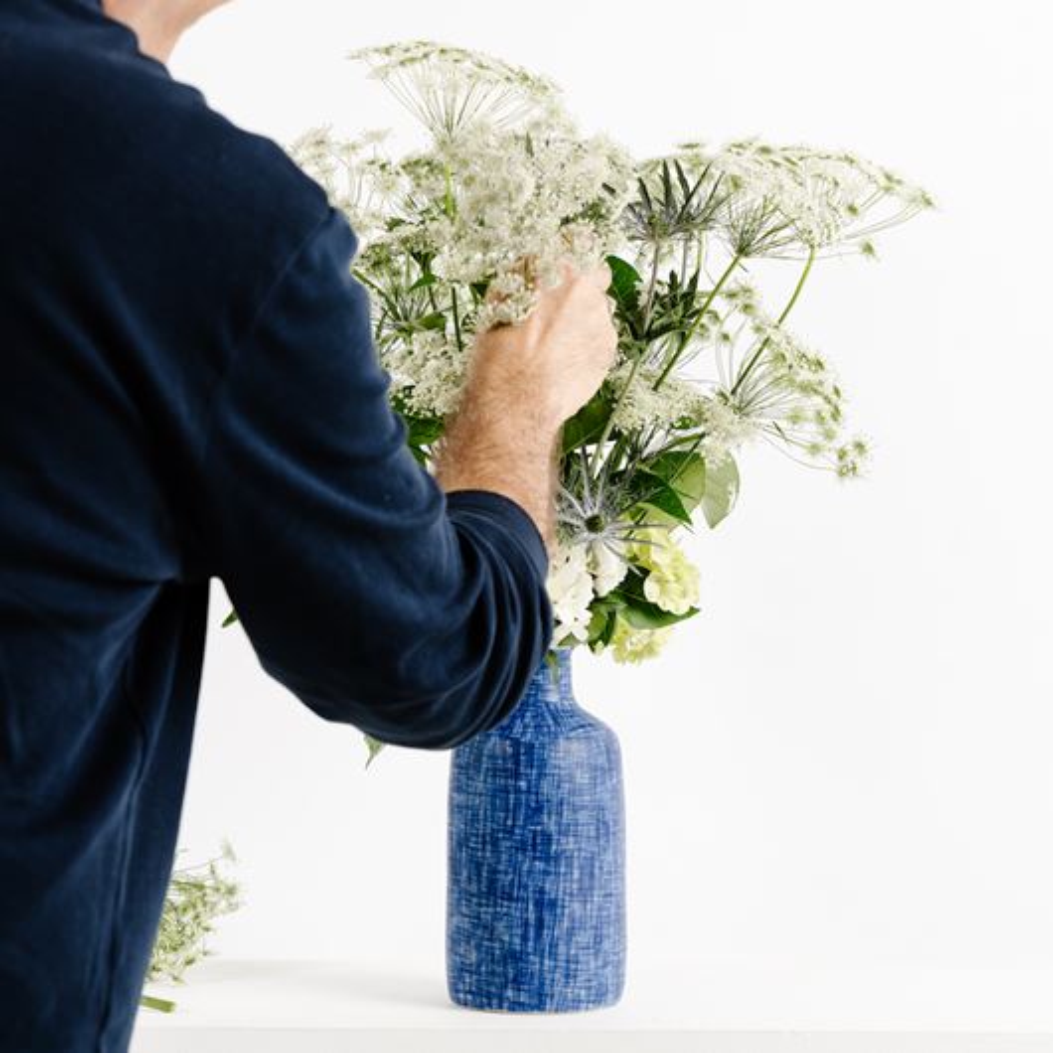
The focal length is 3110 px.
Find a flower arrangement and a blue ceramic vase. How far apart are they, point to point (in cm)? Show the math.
Flower arrangement: at (658, 287), depth ≈ 248.3 cm
Blue ceramic vase: at (539, 859), depth ≈ 254.0 cm
Offset across the image ≈ 47.2 cm
Depth offset = 254.0 - 248.3 = 5.7 cm
Straight-line distance = sqrt(offset across the image^2 + depth offset^2) = sqrt(47.2^2 + 5.7^2) = 47.5 cm
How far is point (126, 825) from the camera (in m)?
1.689
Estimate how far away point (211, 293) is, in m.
1.603
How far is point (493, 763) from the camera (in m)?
2.555
